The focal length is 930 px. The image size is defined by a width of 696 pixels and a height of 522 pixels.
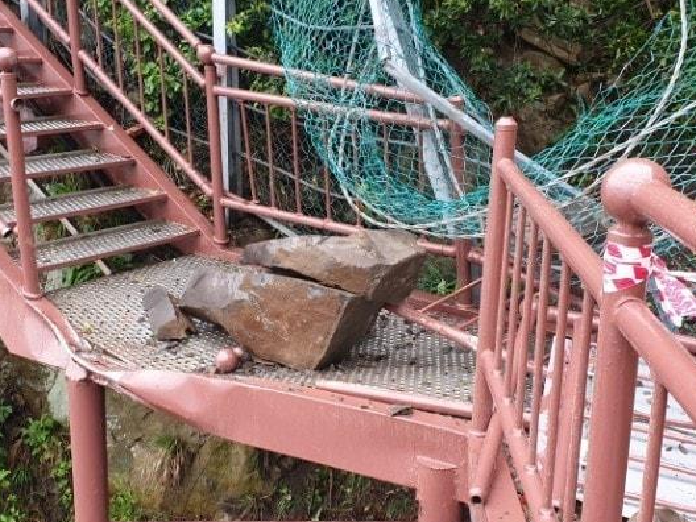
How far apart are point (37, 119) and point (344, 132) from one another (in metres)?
1.93

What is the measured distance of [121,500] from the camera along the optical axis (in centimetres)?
512

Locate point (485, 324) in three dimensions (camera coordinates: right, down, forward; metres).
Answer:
(0.35, 0.16, 2.39)

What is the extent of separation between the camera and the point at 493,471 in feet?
7.59

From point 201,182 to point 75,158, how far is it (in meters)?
0.76

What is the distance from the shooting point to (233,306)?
357 cm

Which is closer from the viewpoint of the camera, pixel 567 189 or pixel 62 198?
pixel 567 189

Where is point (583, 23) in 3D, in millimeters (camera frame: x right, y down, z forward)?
(1194, -1209, 4756)

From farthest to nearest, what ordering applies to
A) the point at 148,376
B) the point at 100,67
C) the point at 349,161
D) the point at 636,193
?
the point at 100,67
the point at 349,161
the point at 148,376
the point at 636,193

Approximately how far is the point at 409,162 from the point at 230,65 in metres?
0.98

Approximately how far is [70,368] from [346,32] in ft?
6.20

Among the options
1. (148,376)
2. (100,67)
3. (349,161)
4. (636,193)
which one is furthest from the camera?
(100,67)

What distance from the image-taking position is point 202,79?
4.53m

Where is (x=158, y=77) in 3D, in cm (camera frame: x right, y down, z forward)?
(-106, -103, 518)

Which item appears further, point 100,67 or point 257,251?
point 100,67

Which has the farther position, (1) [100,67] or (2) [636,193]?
(1) [100,67]

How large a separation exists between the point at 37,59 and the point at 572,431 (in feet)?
15.0

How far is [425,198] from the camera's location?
402 centimetres

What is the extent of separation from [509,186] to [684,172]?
239 cm

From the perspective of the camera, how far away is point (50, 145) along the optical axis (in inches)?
214

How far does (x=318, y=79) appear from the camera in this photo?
13.4 feet

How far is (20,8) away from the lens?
5.69 m

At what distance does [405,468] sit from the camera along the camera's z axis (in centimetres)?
292
